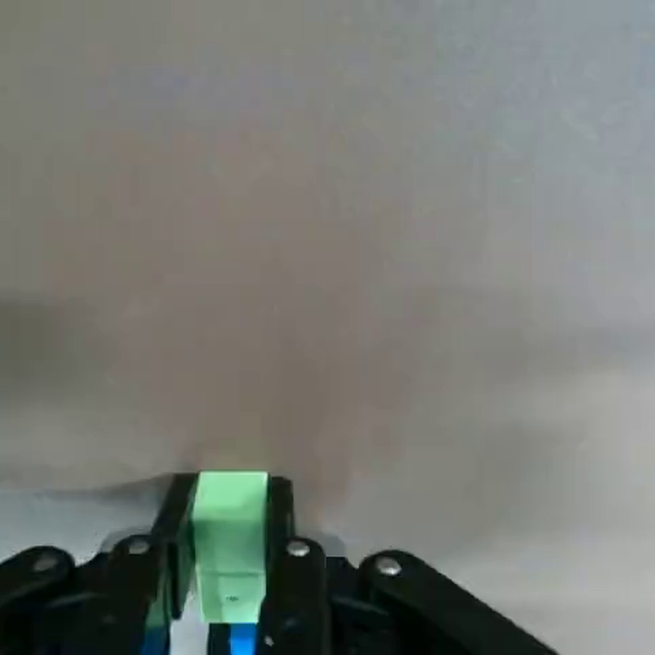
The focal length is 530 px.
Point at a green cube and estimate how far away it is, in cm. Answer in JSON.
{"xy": [232, 541], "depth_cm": 13.9}
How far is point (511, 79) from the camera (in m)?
0.112
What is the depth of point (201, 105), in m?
0.114
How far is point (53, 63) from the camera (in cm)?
11.1
